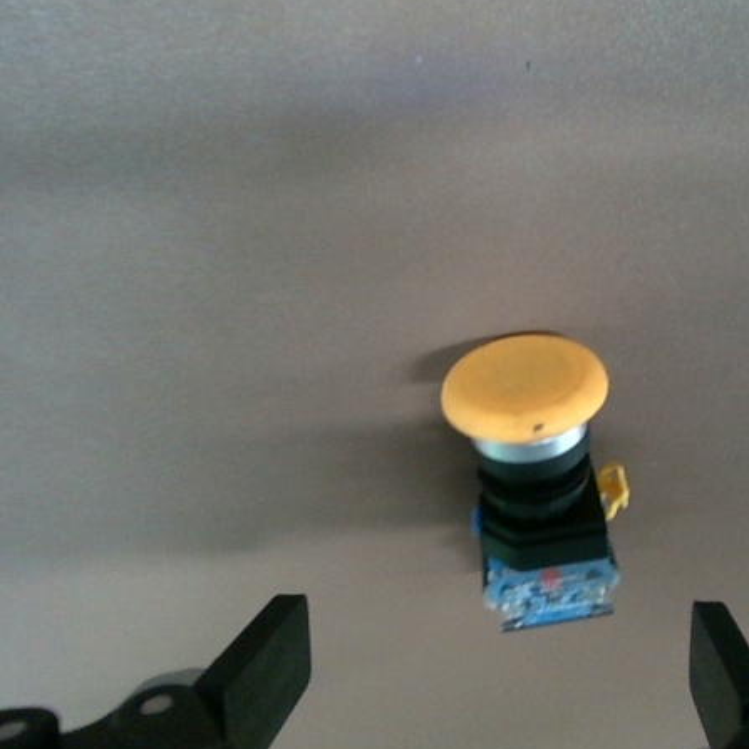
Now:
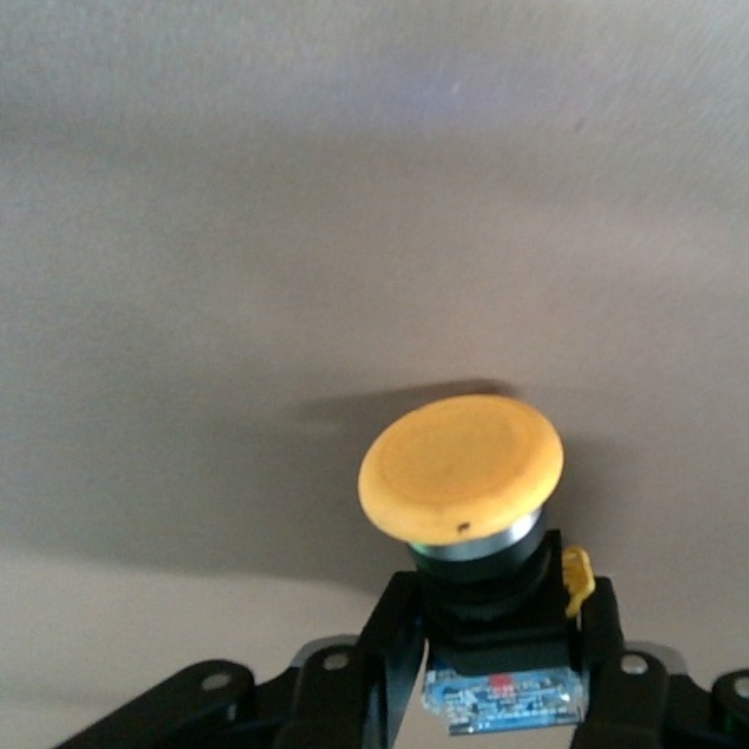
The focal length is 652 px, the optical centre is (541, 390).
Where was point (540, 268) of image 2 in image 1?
[526, 198]
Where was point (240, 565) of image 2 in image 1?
[338, 519]
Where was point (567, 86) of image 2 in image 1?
[509, 34]
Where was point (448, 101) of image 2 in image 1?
[415, 72]
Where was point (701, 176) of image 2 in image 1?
[643, 83]
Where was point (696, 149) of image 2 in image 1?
[632, 60]
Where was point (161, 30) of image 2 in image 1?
[179, 74]
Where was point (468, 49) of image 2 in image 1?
[421, 24]
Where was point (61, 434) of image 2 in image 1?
[172, 433]
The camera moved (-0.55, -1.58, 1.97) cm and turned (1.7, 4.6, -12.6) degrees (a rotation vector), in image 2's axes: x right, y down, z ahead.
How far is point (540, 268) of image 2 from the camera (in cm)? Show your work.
In image 1: (526, 198)
Lens distortion: small
Without the rotation = (526, 198) rotated by (-1.7, -4.6, 12.6) degrees = (514, 214)
Disparity in y = 214 − 268 = -54 px
Pixels from centre = 214 − 390 = -176 px
Depth = (focal length × move down − pixels from centre × move ahead) ÷ disparity = (652 × (-1.58) − (-176) × 1.97) ÷ (-54) = (-1030.16 − (-346.72)) ÷ (-54) = -683.44 ÷ (-54) = 12.7 cm
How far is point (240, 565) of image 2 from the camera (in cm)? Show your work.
In image 1: (338, 519)
Lens distortion: small
Without the rotation = (338, 519) rotated by (-1.7, -4.6, 12.6) degrees = (251, 488)
Disparity in y = 488 − 565 = -77 px
Pixels from centre = 488 − 390 = 98 px
Depth = (focal length × move down − pixels from centre × move ahead) ÷ disparity = (652 × (-1.58) − 98 × 1.97) ÷ (-77) = (-1030.16 − 193.06) ÷ (-77) = -1223.22 ÷ (-77) = 15.9 cm
